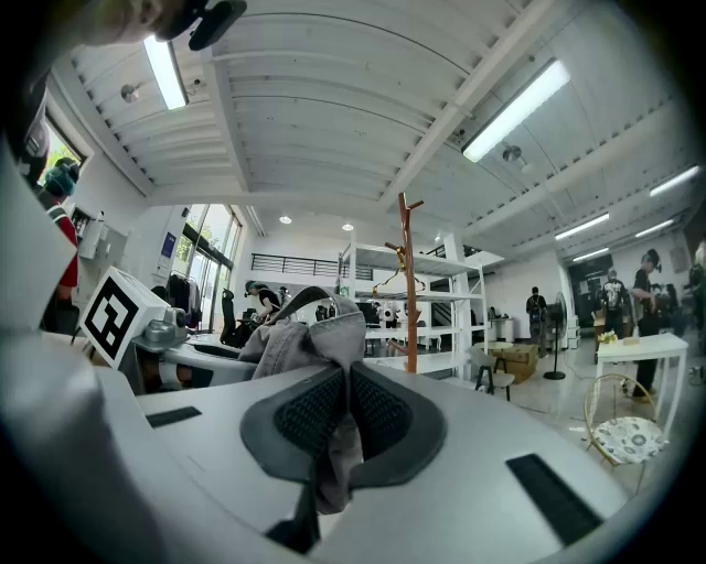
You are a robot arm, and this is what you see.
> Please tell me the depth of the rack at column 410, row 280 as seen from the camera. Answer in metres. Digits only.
0.626
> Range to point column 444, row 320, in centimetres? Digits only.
539.1
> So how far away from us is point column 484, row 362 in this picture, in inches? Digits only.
60.2
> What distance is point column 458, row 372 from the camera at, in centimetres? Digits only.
224.5
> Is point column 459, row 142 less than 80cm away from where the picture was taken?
No.
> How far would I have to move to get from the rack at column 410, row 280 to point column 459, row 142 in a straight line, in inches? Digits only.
73.9
